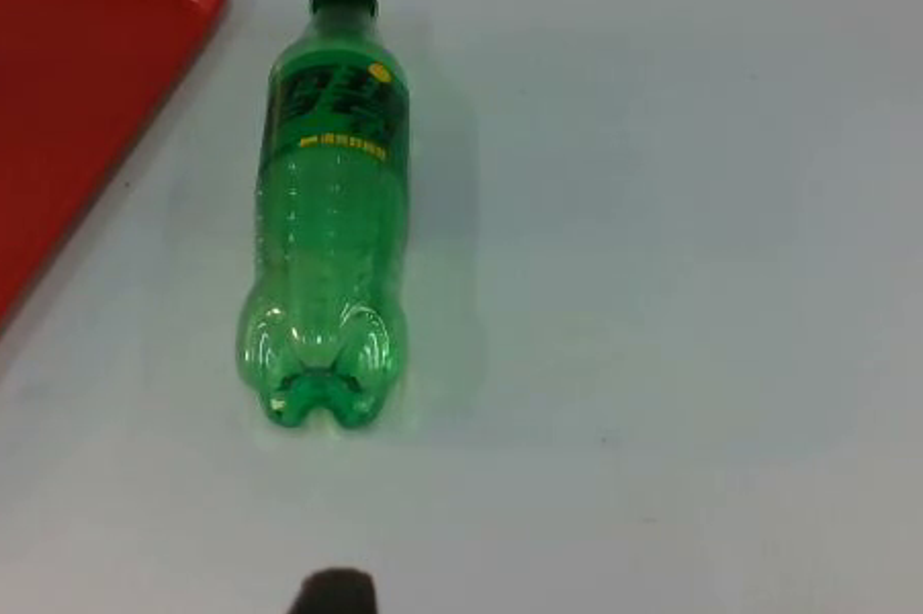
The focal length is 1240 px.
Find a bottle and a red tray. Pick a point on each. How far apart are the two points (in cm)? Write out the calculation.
Bottle: at (320, 344), depth ≈ 44.0 cm
Red tray: at (19, 21), depth ≈ 63.3 cm
Difference in the image plane ≈ 23.1 cm
Depth difference = 63.3 − 44.0 = 19.3 cm
Total distance = √(difference in the image plane² + depth difference²) = √(23.1² + 19.3²) = 30.1 cm
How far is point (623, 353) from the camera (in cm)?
48.8
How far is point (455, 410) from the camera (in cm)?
47.3
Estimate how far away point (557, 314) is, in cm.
50.1
